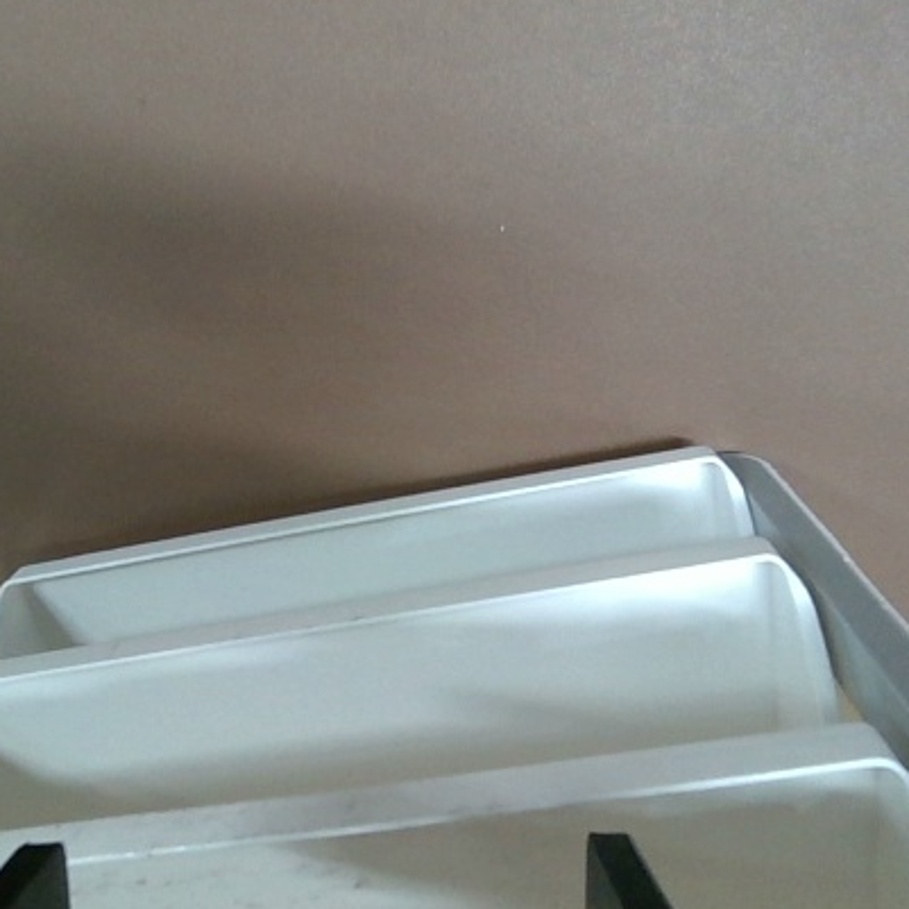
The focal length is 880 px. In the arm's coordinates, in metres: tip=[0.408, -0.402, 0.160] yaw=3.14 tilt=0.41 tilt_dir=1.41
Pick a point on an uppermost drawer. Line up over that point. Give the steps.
Uppermost drawer: pixel (336, 898)
Where the gripper would land: (338, 819)
Offset right in the image ≈ -0.001 m
Offset up in the image ≈ -0.019 m
Image right, in the arm's axes = (cos(yaw), sin(yaw)) = (cos(3.14), sin(3.14)) = (-1.000, 0.002)
Image up, in the arm's axes = (-sin(yaw), cos(yaw)) = (-0.002, -1.000)
Move = offset right × image right + offset up × image up = -0.001 × (-1.000, 0.002) + (-0.019) × (-0.002, -1.000) = (0.001, 0.019) m
Goal = tip + move = (0.408, -0.402) + (0.001, 0.019) = (0.409, -0.383) m
Length of the move = √(0.001² + 0.019²) = 0.019 m
Lined up to begin with (within 0.02 m)? 0.019 < 0.02, so yes
